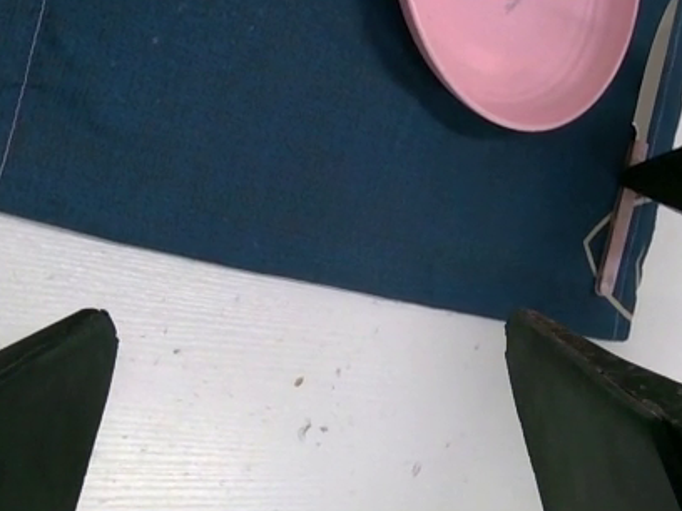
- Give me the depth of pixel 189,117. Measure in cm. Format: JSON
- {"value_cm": 28.5}
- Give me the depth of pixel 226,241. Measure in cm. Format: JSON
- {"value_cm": 30.3}
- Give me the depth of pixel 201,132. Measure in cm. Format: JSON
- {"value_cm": 28.9}
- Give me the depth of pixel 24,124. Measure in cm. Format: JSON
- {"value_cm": 24.9}
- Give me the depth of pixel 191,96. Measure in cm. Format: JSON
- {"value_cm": 28.5}
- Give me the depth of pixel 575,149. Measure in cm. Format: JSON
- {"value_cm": 43.7}
